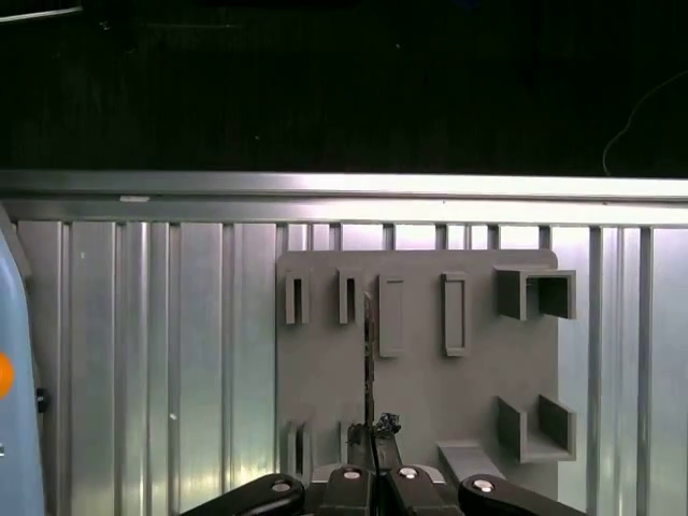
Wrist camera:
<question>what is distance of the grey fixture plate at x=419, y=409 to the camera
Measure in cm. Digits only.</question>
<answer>31.2</answer>
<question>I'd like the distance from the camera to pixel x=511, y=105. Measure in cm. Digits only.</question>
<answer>112.5</answer>
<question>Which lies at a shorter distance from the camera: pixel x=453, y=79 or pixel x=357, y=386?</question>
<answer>pixel x=357, y=386</answer>
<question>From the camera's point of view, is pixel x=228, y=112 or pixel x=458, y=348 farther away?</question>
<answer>pixel x=228, y=112</answer>
